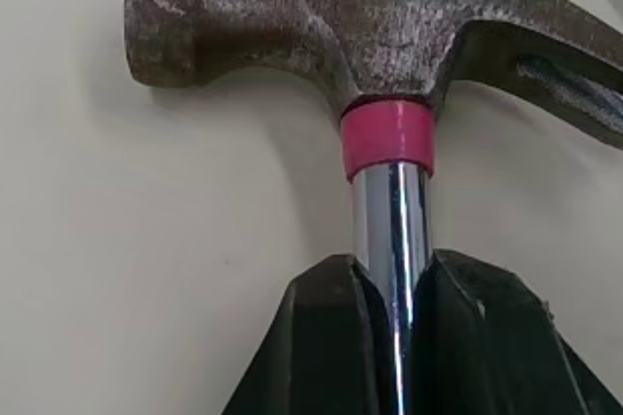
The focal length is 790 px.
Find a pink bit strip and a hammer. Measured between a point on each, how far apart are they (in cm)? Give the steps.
Pink bit strip: at (385, 131), depth: about 10.1 cm
Hammer: at (375, 19), depth: about 10.4 cm
Difference across the image: about 1.5 cm
Depth difference = 10.4 - 10.1 = 0.3 cm
Distance = sqrt(difference across the image^2 + depth difference^2) = sqrt(1.5^2 + 0.3^2) = 1.5 cm
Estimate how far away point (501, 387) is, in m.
0.068
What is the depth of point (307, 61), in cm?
10.7
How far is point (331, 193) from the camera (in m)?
0.116
